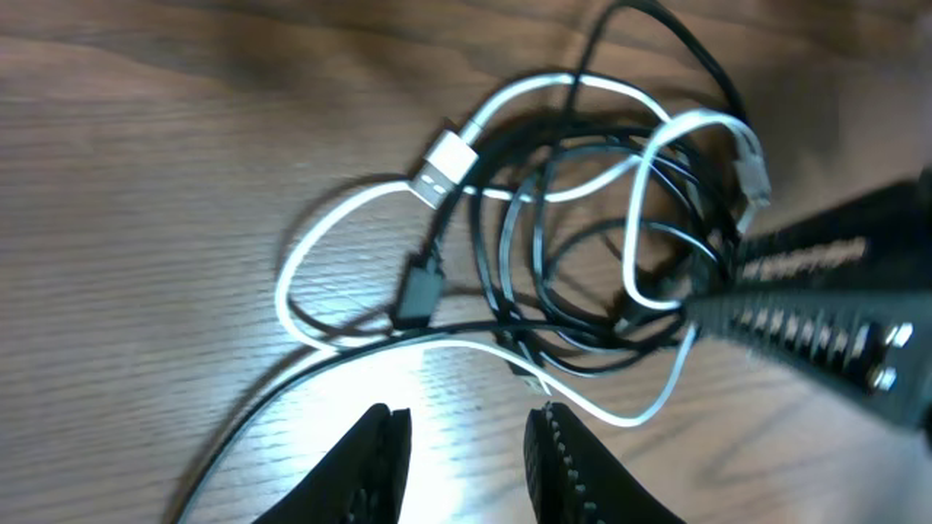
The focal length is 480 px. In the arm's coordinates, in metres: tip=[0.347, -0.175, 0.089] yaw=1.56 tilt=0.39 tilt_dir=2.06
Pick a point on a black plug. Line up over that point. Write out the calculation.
Black plug: pixel (423, 283)
Spot straight below the gripper: (381, 285)
Offset right in the picture ≈ 0.015 m
Offset up in the picture ≈ 0.001 m
Picture right, in the arm's axes = (cos(yaw), sin(yaw)) = (cos(1.56), sin(1.56)) = (0.011, 1.000)
Picture up, in the arm's axes = (-sin(yaw), cos(yaw)) = (-1.000, 0.011)
Move = offset right · picture right + offset up · picture up = 0.015 · (0.011, 1.000) + 0.001 · (-1.000, 0.011) = (-0.001, 0.015) m
New position = tip + move = (0.347, -0.175) + (-0.001, 0.015) = (0.346, -0.160) m
Distance to move = √((-0.001)² + 0.015²) = 0.015 m
Lined up to begin with (within 0.02 m)? 0.015 < 0.02, so yes
